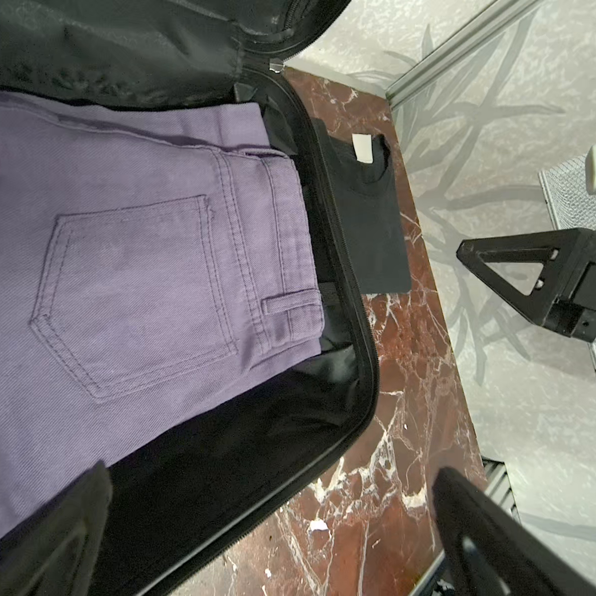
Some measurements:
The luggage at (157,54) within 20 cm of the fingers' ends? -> No.
